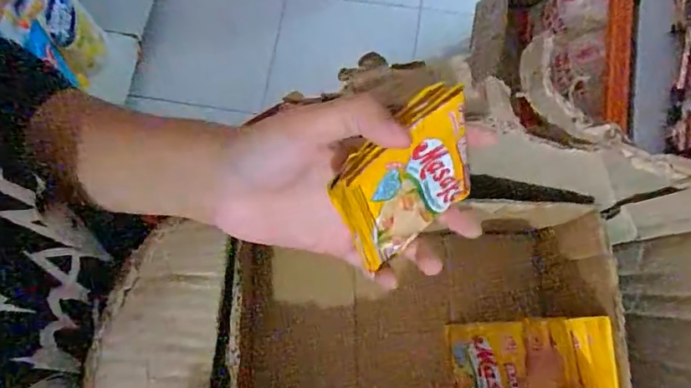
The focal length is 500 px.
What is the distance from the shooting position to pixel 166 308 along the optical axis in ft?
0.918

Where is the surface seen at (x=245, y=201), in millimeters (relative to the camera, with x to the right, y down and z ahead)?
(-52, 4, 263)

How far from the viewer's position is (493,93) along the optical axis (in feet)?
1.003

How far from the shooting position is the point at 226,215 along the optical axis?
0.896 ft

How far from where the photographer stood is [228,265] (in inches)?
11.68

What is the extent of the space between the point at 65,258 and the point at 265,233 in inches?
4.63

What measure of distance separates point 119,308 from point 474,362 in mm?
243

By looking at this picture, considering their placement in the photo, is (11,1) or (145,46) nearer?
(11,1)

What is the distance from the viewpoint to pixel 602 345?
336mm

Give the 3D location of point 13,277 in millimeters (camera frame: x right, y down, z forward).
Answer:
(-168, 42, 254)

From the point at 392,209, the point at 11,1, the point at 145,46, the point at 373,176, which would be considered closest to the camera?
the point at 373,176

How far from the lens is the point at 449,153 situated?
0.261m

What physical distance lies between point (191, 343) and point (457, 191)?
6.77 inches

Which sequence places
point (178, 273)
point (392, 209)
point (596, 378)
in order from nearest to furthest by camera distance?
point (392, 209)
point (178, 273)
point (596, 378)

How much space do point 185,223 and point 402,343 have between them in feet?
0.624

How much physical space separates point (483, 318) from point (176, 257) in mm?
231

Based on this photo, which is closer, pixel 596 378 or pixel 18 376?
pixel 18 376

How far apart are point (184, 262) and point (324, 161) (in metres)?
0.115

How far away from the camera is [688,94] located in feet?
1.811

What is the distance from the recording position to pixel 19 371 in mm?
251

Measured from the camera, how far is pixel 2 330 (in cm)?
24.6

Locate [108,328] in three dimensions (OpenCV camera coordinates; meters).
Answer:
(-0.130, 0.074, 0.276)

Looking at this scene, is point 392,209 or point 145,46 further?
point 145,46
